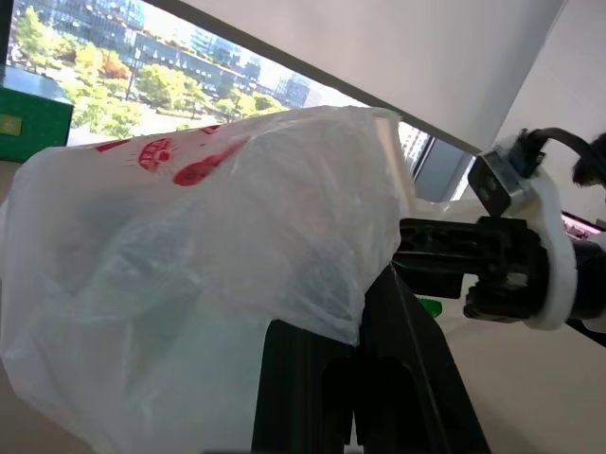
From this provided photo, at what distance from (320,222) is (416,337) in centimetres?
2.8

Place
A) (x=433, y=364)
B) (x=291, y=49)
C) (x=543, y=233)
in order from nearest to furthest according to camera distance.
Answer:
(x=433, y=364)
(x=543, y=233)
(x=291, y=49)

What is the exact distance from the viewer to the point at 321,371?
59mm

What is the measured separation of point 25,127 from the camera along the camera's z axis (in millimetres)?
402

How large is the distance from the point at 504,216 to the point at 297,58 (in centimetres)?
77.7

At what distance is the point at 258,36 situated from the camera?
2.640ft

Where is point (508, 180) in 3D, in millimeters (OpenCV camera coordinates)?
(108, -25, 194)

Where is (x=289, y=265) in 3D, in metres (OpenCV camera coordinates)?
(-0.003, 0.007, 0.071)

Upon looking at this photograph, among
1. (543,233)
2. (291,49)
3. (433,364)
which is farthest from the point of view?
(291,49)

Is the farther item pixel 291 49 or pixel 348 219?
pixel 291 49

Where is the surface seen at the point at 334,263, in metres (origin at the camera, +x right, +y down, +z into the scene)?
(0.006, 0.007, 0.071)

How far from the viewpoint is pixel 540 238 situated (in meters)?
0.179

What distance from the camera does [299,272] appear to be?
71 millimetres

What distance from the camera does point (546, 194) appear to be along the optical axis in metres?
0.187

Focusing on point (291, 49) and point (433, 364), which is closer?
point (433, 364)

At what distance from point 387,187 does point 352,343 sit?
0.038m

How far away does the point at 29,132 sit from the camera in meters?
0.406

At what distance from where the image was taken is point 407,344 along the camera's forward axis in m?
0.061

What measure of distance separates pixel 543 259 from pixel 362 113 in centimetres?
13.0

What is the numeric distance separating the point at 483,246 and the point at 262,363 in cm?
14.4

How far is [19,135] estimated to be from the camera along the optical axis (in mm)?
404

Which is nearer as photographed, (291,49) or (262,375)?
(262,375)
